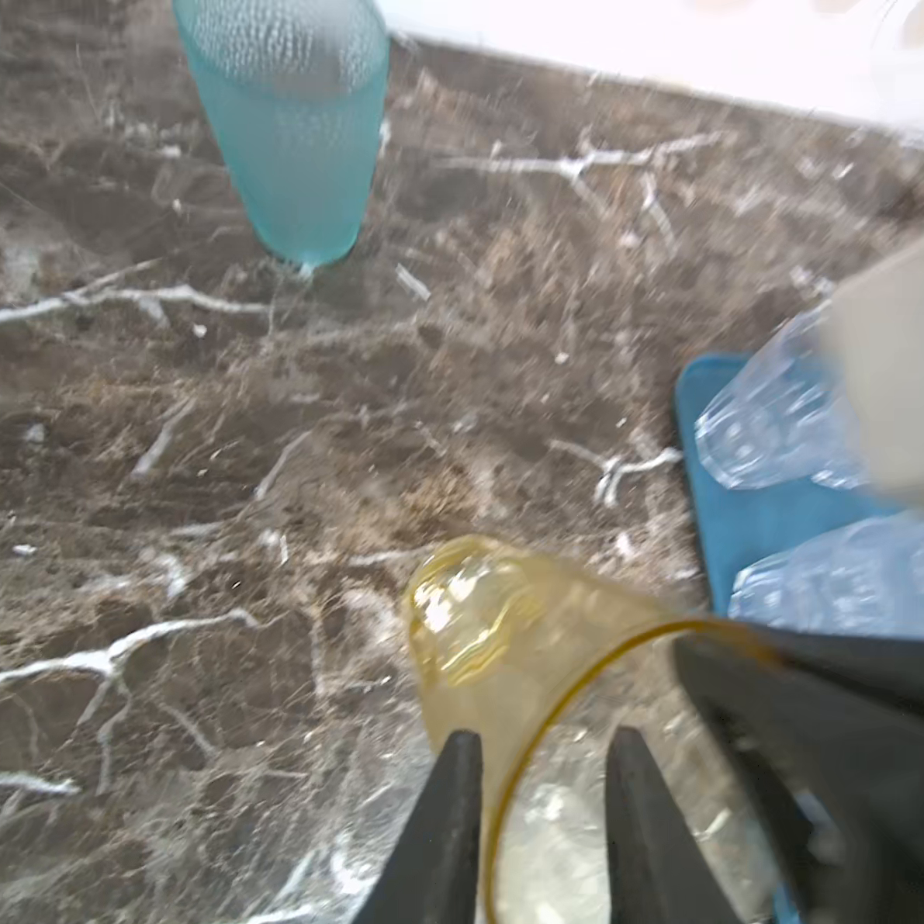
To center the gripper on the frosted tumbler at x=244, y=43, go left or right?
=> Left.
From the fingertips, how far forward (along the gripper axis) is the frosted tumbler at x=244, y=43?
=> Approx. 21.9 centimeters.
